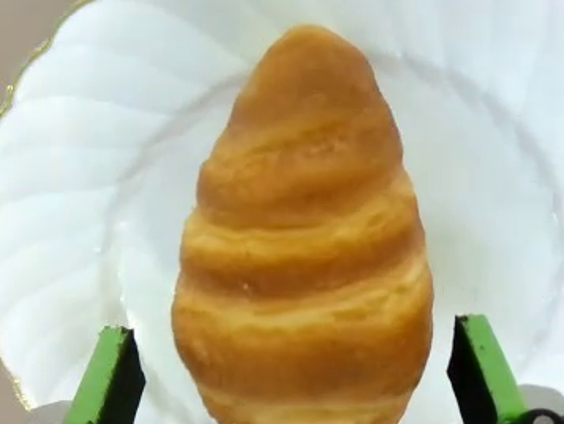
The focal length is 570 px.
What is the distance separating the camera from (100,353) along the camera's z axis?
0.13 m

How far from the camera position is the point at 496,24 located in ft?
0.44

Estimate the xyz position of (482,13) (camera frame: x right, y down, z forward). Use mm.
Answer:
(51, -50, 133)

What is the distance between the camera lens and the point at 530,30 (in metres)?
0.13

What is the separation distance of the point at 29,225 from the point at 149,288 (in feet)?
0.13

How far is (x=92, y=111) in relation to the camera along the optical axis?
14.3 centimetres

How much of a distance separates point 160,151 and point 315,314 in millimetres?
61

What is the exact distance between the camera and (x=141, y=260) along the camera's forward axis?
165 mm

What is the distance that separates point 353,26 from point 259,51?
24 millimetres

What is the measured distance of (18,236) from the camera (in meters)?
0.15

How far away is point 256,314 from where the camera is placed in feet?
0.42

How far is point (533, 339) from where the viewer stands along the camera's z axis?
17.5 centimetres

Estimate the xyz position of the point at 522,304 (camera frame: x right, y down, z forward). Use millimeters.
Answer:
(77, 30, 170)

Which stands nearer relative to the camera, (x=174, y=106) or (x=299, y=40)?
(x=299, y=40)

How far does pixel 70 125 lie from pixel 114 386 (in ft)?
0.23

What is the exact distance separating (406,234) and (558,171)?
56 mm

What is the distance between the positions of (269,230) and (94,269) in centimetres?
6.6

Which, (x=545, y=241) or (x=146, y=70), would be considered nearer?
(x=146, y=70)

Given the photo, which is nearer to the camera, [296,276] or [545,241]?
[296,276]

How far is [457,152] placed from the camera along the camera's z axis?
0.499 ft

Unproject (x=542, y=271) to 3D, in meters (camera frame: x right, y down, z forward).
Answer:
(0.081, 0.019, 0.165)
